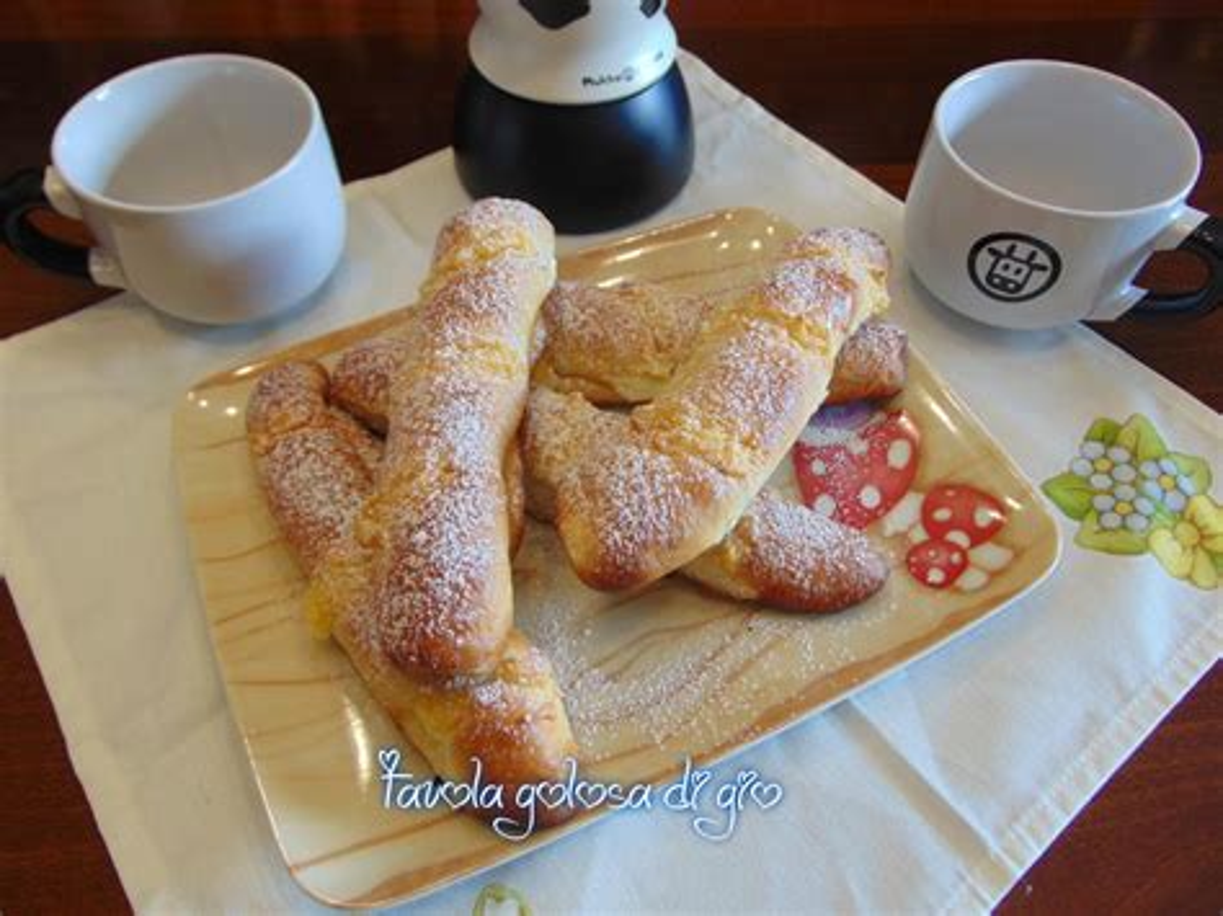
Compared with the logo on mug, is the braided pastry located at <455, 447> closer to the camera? yes
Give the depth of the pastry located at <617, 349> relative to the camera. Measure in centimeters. approx. 44.3 cm
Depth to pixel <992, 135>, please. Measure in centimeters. approx. 50.0 cm
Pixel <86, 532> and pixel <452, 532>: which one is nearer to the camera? pixel <452, 532>
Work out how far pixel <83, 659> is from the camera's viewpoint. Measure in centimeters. approx. 41.1 cm
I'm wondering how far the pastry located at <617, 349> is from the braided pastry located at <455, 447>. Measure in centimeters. approx. 7.0 cm
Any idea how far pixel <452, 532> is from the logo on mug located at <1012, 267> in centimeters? approx. 19.3 cm
